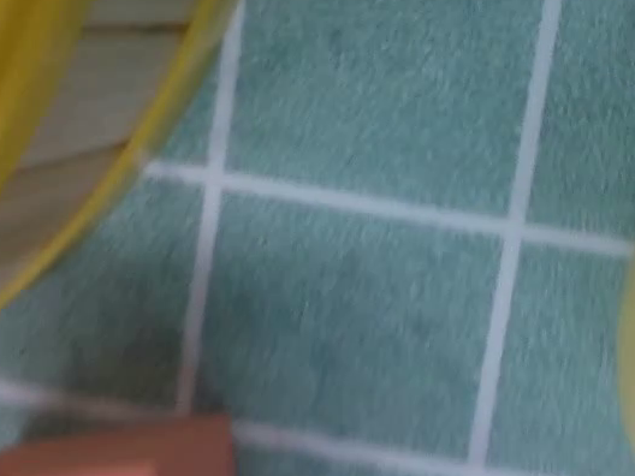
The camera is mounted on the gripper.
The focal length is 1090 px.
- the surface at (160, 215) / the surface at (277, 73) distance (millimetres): 31
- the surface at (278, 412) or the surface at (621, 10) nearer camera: surface at (621, 10)
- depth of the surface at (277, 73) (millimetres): 180
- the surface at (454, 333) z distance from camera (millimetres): 177
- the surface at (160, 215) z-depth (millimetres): 189
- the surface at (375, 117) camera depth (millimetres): 177
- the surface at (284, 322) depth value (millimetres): 185
